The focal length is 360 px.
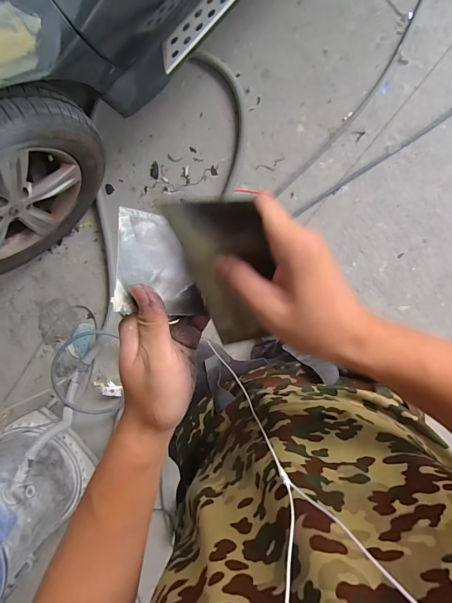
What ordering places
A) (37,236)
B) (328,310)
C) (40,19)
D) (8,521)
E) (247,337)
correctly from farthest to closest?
1. (37,236)
2. (8,521)
3. (40,19)
4. (247,337)
5. (328,310)

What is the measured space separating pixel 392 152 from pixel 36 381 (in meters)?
1.574

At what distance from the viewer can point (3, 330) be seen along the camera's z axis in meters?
1.394

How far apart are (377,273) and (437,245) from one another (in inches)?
9.12

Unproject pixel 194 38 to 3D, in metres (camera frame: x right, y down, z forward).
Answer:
(-0.093, -0.769, 1.040)

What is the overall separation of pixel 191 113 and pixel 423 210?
3.002ft

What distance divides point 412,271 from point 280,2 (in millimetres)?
1074

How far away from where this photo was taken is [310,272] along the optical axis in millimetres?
239

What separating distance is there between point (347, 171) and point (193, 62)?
68.8 cm

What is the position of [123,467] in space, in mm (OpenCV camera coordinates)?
(-79, 129, 276)

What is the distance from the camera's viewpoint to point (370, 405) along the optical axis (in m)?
0.434

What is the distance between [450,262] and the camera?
1290mm

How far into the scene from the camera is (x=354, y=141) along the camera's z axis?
4.212ft

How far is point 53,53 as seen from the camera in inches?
28.36

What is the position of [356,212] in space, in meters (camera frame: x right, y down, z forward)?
(0.476, -0.324, 1.297)

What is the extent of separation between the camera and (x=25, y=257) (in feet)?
4.112

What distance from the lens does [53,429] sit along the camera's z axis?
3.438ft

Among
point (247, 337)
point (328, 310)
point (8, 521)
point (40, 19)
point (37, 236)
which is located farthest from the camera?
point (37, 236)

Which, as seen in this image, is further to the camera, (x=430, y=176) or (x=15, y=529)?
(x=430, y=176)

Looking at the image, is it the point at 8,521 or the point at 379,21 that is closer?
the point at 8,521

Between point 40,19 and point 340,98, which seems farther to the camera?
point 340,98

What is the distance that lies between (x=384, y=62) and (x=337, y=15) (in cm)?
24.1

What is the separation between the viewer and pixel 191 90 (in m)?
1.300
